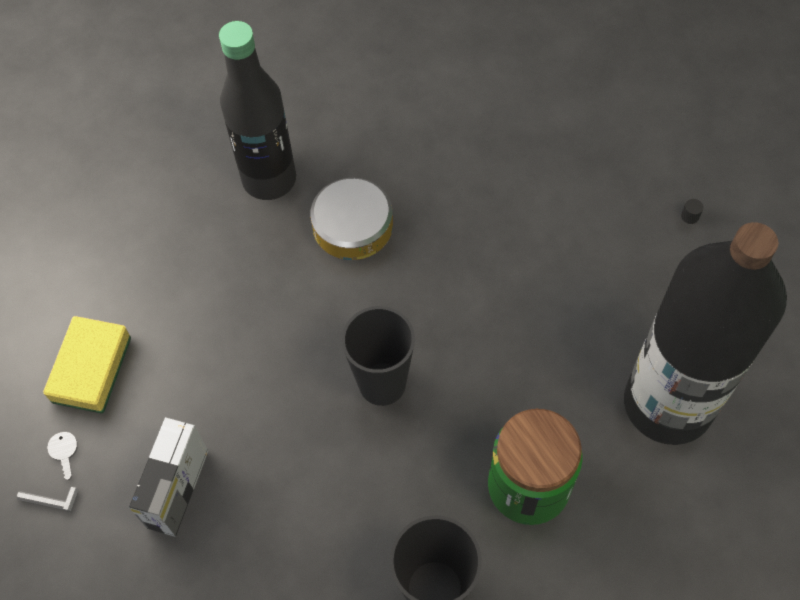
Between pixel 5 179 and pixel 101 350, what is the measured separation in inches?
10.30

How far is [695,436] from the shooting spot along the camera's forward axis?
1018 millimetres

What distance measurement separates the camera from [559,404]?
104.9 centimetres

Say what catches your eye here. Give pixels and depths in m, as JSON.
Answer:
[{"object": "can", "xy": [352, 218], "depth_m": 1.110}, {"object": "sponge", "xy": [87, 364], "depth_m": 1.050}]

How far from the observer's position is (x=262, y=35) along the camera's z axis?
126.8 cm

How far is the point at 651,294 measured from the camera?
3.615ft

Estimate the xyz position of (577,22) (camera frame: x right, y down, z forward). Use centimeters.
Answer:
(20.8, -32.6, 126.7)

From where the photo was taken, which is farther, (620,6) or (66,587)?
(620,6)

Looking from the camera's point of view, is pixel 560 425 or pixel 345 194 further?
pixel 345 194

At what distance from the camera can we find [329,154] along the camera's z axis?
1189 millimetres

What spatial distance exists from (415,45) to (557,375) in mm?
440

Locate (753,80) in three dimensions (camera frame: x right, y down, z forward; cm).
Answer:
(40.0, -24.9, 122.3)

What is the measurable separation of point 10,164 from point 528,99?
22.86 inches

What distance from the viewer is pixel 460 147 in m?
1.189

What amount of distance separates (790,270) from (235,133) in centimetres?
58.2

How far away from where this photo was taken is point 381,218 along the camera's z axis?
1.109 meters

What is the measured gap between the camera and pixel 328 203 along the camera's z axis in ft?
3.670

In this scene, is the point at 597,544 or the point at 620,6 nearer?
the point at 597,544
